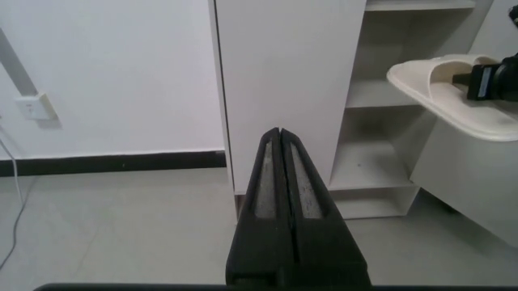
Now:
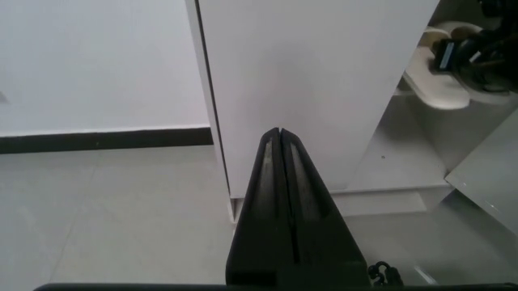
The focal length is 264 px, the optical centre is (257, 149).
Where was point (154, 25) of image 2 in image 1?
[182, 70]
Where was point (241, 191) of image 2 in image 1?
[245, 186]
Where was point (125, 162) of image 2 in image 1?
[146, 180]
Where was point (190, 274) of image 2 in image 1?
[201, 265]
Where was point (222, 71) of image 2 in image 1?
[234, 84]
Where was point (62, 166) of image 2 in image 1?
[94, 184]
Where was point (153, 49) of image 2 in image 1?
[179, 87]
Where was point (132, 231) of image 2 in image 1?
[151, 233]
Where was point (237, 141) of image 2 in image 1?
[242, 138]
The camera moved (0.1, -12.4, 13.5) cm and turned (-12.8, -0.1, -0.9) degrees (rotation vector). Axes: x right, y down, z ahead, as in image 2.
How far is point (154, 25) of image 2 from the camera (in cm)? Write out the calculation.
Same point in image 1: (182, 70)
Lens distortion: small
With the camera's turn undone = (182, 70) rotated by (12.8, 0.1, 0.9) degrees = (177, -1)
Parallax in y = -1 - 25 = -26 px
Pixels from centre = -1 - 149 = -150 px
Depth = (focal length * move down - pixels from centre * move ahead) / parallax = (264 * (-12.4) - (-150) * 13.5) / (-26) = (-3273.6 - (-2025)) / (-26) = -1248.6 / (-26) = 48.0 cm
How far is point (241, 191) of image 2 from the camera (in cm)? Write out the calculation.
Same point in image 1: (245, 186)
Lens distortion: small
With the camera's turn undone = (245, 186) rotated by (12.8, 0.1, 0.9) degrees = (245, 127)
Parallax in y = 127 - 191 = -64 px
Pixels from centre = 127 - 149 = -22 px
Depth = (focal length * move down - pixels from centre * move ahead) / parallax = (264 * (-12.4) - (-22) * 13.5) / (-64) = (-3273.6 - (-297)) / (-64) = -2976.6 / (-64) = 46.5 cm
